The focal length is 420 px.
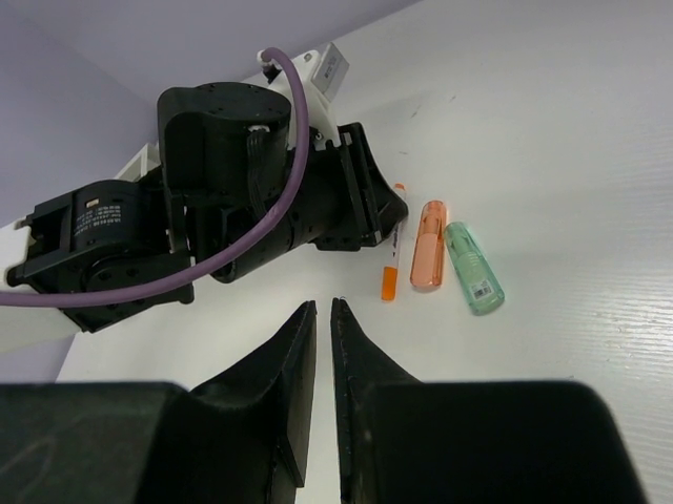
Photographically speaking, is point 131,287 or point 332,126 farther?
point 332,126

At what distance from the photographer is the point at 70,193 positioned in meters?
0.247

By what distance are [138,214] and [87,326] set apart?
0.074 meters

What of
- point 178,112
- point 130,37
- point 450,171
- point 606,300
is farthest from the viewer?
point 130,37

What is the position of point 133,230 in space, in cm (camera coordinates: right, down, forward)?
(-11.1, -1.3, 22.4)

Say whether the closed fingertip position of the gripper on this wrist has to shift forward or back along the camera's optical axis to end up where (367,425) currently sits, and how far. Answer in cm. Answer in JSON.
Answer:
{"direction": "back", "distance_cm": 11.7}

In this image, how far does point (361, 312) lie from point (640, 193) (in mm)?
240

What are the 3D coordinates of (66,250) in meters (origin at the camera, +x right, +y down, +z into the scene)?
(-0.139, -0.002, 0.211)

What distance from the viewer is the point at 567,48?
1.241 ft

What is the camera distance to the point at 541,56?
0.392 meters

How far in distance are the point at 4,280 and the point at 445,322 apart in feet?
0.953

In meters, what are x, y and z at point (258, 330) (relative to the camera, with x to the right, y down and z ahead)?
(-0.091, 0.085, 0.469)

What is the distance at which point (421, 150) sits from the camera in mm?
433

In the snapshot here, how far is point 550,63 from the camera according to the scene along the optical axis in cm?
38.2

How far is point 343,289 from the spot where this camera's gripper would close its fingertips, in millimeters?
271

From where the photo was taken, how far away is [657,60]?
1.066 feet

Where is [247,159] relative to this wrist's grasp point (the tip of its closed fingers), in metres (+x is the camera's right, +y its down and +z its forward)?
(-0.044, -0.071, 0.074)

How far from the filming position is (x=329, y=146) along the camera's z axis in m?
0.305

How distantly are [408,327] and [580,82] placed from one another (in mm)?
259

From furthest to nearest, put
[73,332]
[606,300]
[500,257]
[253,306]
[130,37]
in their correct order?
[130,37] > [253,306] > [500,257] > [606,300] > [73,332]

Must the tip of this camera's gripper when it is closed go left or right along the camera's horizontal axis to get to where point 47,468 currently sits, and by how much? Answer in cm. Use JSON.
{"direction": "left", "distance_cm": 1.6}

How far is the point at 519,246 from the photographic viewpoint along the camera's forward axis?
12.93 inches

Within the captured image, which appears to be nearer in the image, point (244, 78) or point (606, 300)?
point (606, 300)

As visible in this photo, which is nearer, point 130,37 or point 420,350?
point 420,350

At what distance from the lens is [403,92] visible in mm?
488

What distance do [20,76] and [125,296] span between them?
75.9 centimetres

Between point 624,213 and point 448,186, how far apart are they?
145mm
